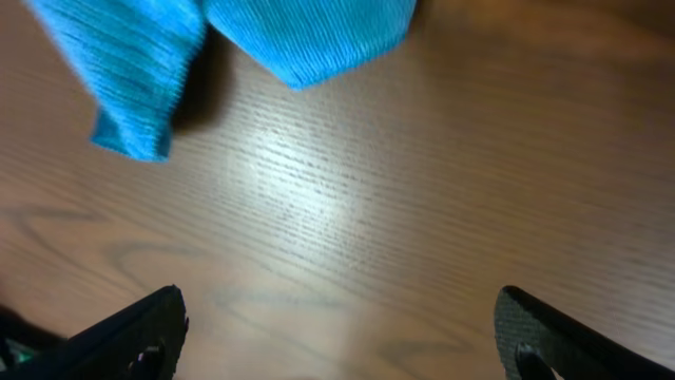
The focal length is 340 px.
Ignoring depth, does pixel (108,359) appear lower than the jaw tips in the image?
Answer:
yes
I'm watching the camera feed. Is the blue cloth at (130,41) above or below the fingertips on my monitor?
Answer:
above
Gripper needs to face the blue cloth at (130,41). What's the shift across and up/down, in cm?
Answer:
left 9.3, then up 6.8
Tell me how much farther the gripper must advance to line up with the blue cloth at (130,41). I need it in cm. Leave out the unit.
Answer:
9.4
